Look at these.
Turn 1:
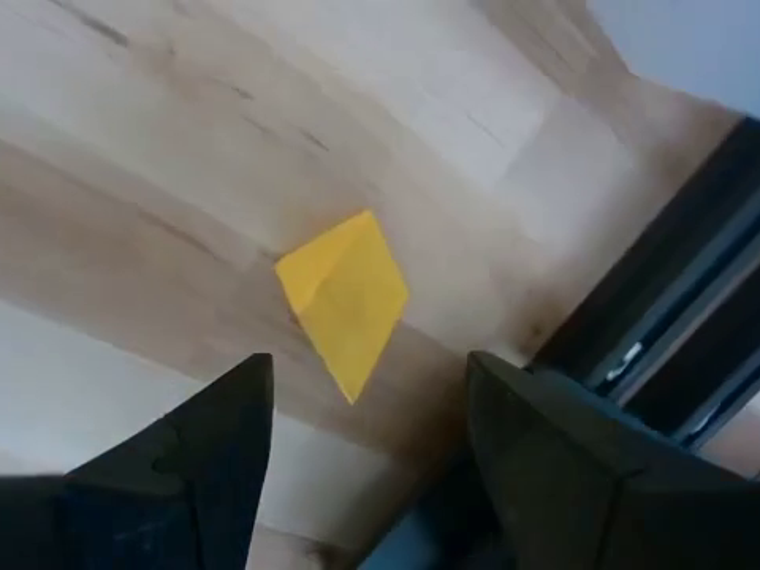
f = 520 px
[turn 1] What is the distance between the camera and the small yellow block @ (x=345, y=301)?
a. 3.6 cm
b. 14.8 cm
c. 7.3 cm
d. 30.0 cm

b

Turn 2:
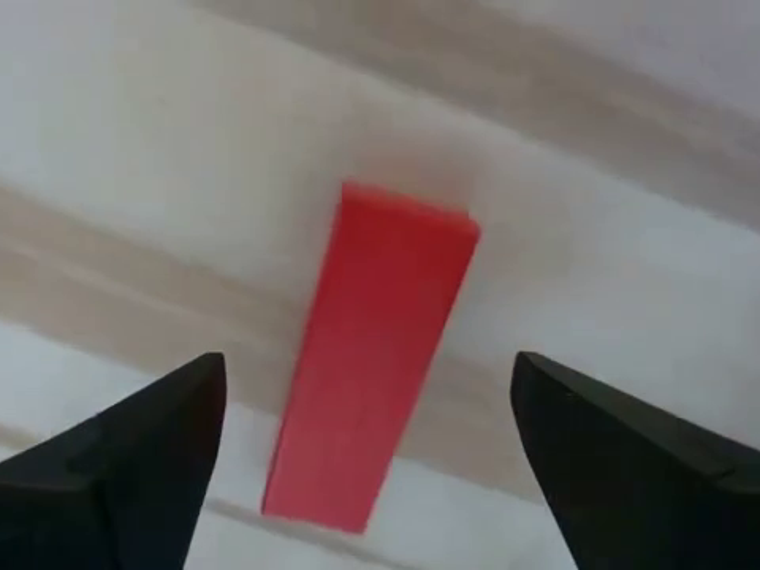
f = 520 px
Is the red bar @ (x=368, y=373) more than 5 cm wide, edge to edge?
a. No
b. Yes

a

